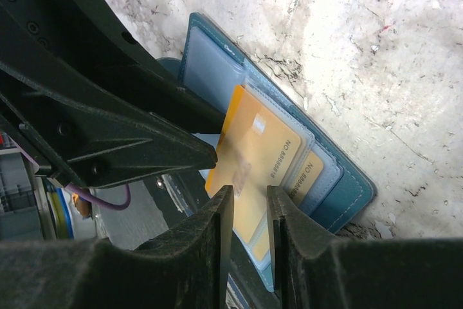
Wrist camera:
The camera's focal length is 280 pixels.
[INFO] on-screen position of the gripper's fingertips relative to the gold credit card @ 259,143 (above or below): below
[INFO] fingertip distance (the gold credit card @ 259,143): 1.0 in
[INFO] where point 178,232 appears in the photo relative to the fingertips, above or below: below
